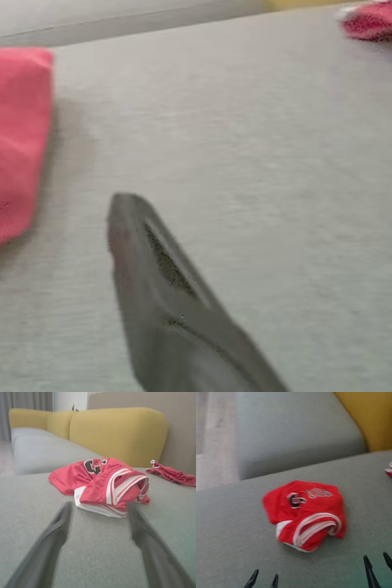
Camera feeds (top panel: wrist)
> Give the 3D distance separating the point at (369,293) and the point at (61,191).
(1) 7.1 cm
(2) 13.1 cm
2
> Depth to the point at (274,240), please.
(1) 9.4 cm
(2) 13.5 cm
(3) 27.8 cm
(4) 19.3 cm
3
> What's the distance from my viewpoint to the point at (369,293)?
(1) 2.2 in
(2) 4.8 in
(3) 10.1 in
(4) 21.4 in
3
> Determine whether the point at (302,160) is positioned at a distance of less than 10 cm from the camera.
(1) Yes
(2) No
2
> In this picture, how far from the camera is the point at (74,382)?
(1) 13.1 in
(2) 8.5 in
2
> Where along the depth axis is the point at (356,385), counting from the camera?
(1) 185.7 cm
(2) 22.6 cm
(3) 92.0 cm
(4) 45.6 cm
2
